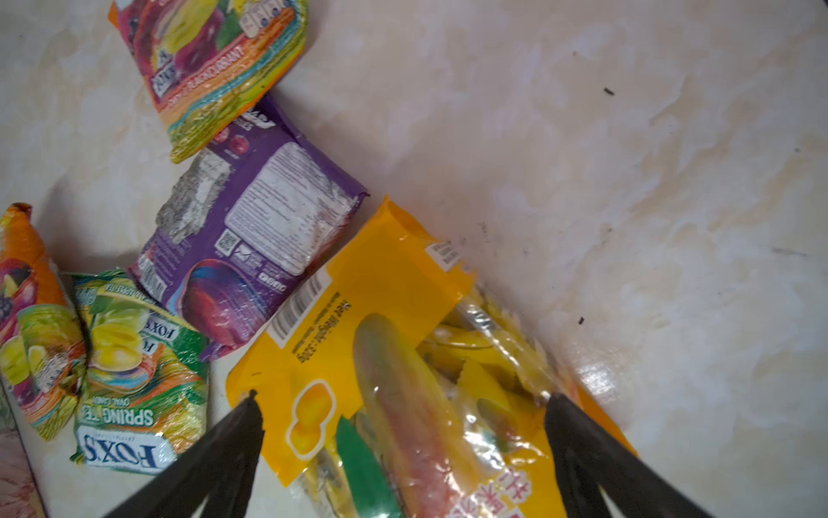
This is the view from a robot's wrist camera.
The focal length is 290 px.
Query: If you're looking at the yellow packet at (392, 340) in the image and want to look at the purple packet at (263, 203) next, which way do you shift your gaze, left or right?
Result: left
Query: Of right or left, which half of the picture contains the purple packet at (263, 203)?
Result: left
